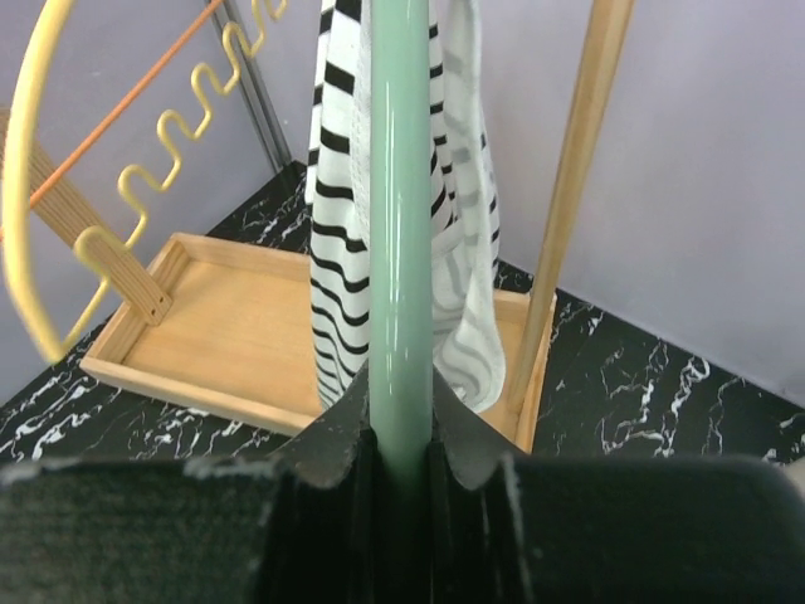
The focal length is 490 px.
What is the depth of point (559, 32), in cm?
44.1
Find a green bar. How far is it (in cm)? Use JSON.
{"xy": [400, 345], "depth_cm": 8.8}
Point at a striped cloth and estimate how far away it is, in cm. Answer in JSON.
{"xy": [468, 351], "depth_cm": 18.7}
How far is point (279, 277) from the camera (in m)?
0.736
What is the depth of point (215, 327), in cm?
69.8
